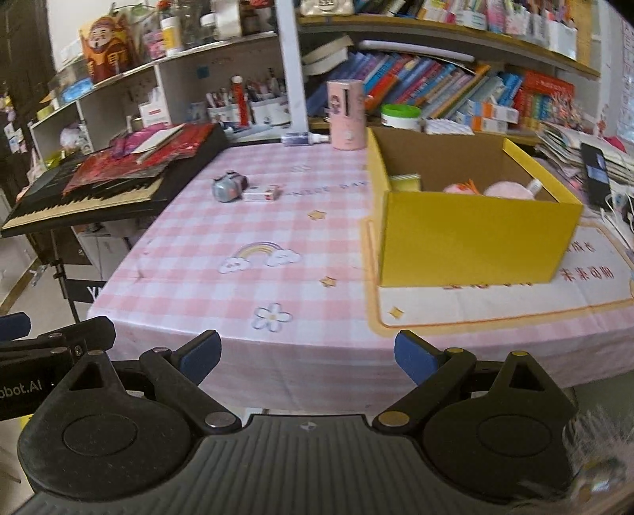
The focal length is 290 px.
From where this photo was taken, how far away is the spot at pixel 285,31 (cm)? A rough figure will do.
54
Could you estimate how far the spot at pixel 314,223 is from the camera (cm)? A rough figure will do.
43
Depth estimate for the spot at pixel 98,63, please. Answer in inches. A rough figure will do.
23
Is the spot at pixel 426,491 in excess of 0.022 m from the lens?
Yes
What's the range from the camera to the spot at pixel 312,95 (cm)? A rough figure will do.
72
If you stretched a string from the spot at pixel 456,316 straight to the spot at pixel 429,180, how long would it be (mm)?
254
